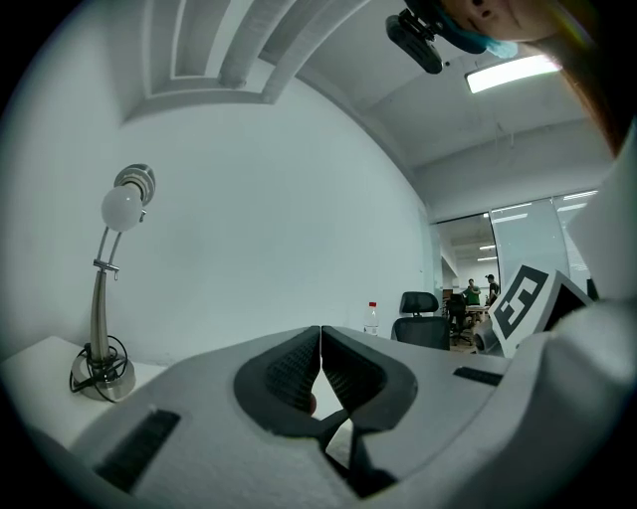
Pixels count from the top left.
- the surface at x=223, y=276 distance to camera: 15.4 inches
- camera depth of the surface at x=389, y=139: 75.4 inches
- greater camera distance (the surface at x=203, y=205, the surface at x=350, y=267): The surface at x=350, y=267
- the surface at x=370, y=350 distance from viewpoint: 2.6 inches
